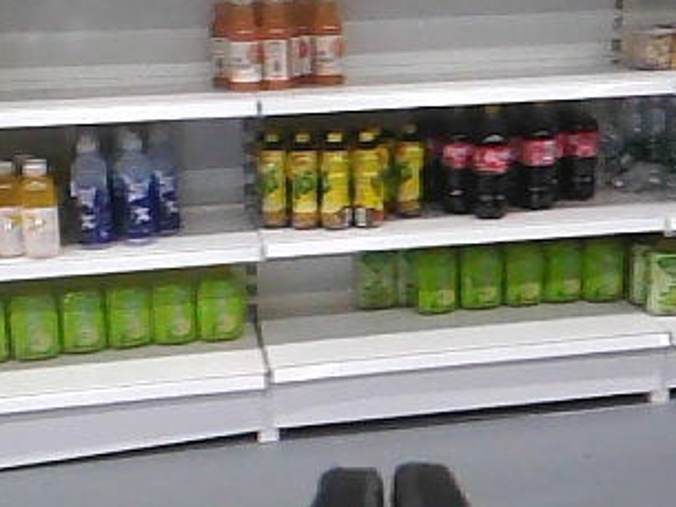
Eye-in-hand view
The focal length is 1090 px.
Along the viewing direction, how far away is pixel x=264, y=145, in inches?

94.0 inches

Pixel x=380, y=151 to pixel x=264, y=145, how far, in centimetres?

25.0 centimetres

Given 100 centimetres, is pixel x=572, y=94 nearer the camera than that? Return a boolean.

false

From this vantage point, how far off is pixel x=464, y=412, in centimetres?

243.3 centimetres

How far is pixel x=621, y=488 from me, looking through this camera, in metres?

2.092 metres

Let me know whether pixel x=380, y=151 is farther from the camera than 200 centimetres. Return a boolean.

true

